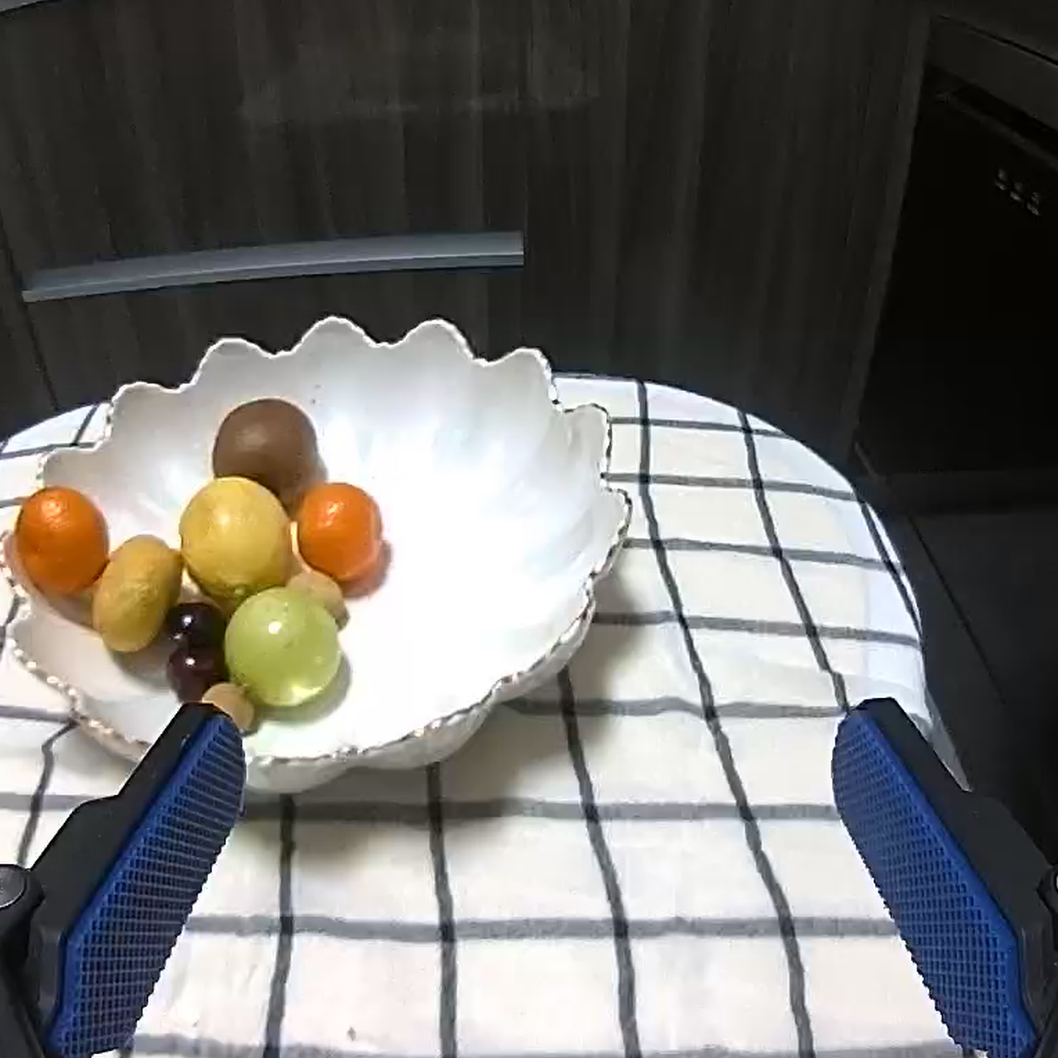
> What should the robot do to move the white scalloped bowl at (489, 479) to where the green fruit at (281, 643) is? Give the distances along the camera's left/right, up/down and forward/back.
76 mm to the left, 64 mm down, 120 mm back
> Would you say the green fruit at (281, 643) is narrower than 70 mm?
yes
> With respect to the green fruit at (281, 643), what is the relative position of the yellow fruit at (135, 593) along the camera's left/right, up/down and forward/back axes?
63 mm to the left, 18 mm up, 3 mm back
